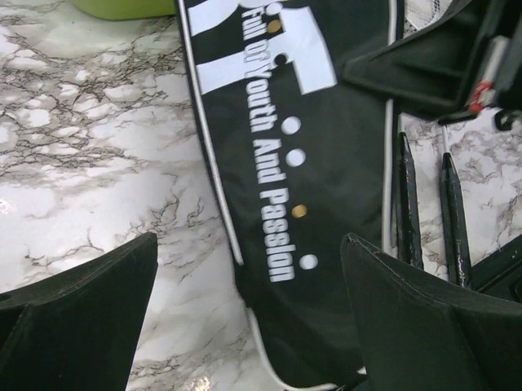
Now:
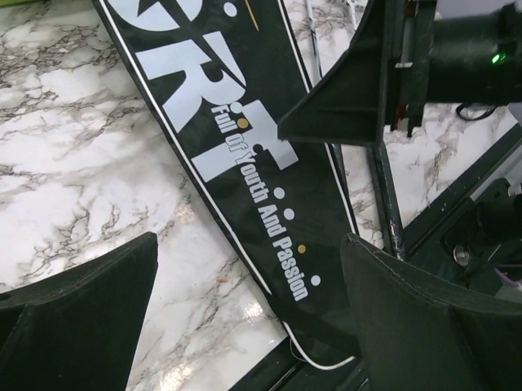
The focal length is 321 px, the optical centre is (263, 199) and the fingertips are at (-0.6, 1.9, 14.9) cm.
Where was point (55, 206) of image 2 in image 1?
[152, 190]
